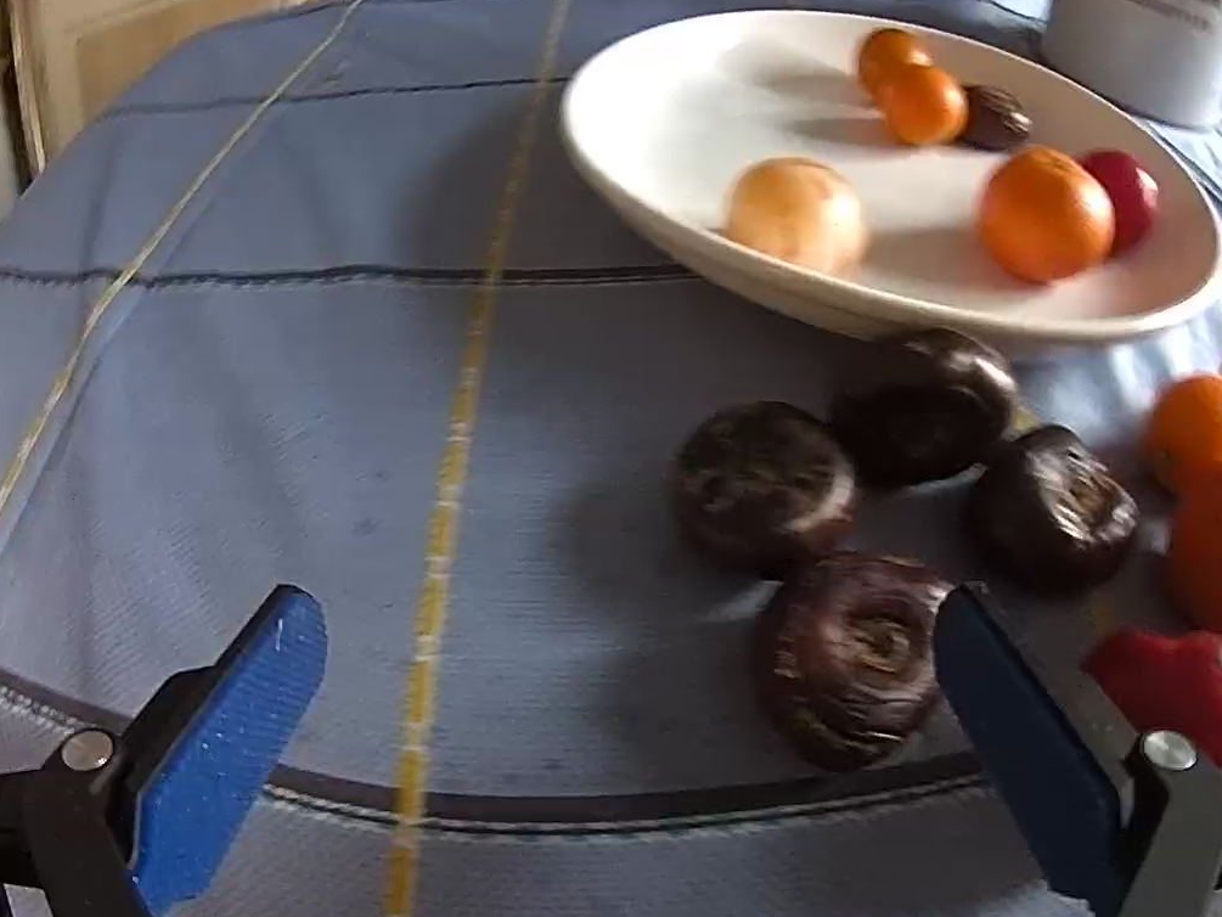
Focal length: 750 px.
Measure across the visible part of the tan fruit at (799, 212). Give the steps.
Real span: about 4.3 cm
Edge pixels: (731, 189), (868, 235)
Span in pixels = sqrt((868 - 731)^2 + (235 - 189)^2) = 145 px
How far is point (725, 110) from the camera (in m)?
0.312
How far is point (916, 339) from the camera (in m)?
0.158
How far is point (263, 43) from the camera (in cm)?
44.2
